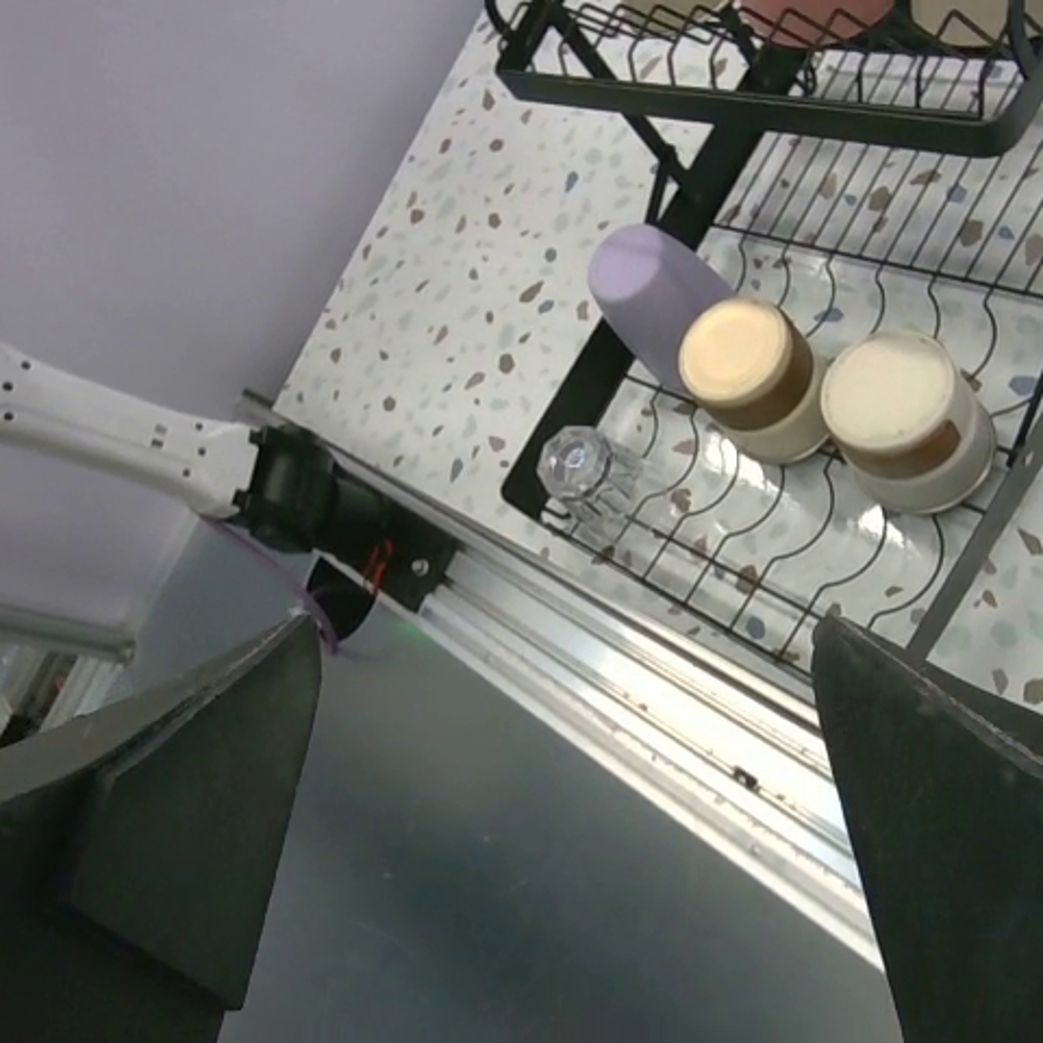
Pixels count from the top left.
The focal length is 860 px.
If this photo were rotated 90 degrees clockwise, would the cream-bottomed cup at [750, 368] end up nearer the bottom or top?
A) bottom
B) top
A

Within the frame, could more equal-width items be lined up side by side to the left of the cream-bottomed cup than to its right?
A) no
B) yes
B

